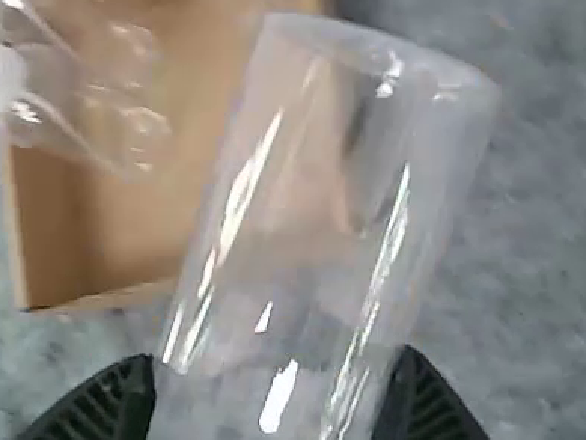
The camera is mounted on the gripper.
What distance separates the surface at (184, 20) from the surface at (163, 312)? roughly 15.1 centimeters
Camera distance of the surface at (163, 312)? roughly 34.1 centimeters
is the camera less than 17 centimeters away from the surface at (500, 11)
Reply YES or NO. NO
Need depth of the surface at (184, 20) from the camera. roughly 35.5 centimeters
